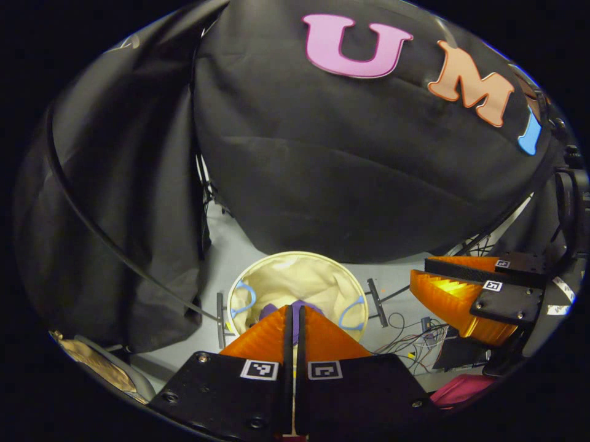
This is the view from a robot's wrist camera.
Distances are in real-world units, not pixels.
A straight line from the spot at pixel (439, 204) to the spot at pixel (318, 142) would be 465mm long.
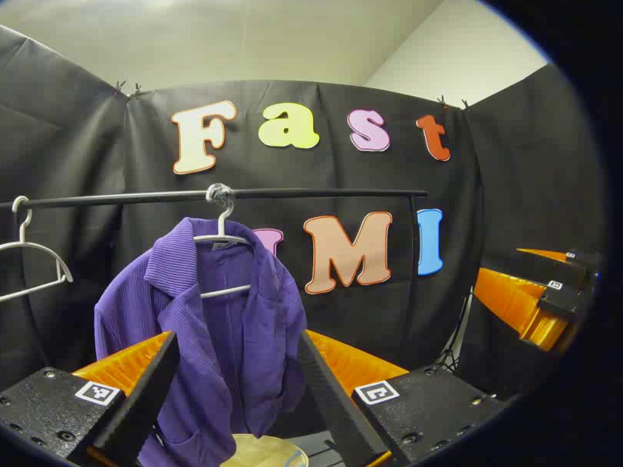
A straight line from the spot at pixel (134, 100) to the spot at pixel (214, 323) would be 1104mm long.
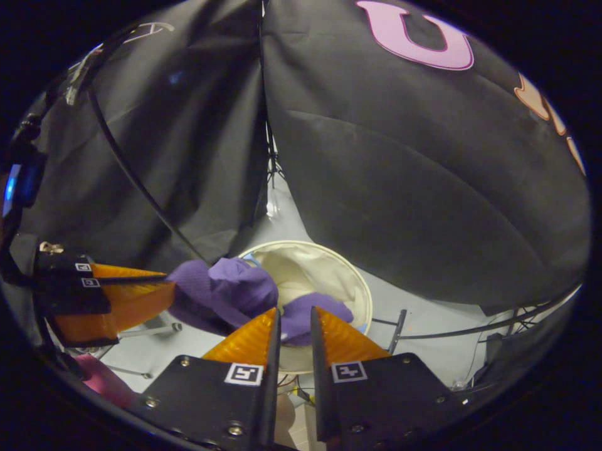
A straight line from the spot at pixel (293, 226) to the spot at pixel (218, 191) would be 334mm long.
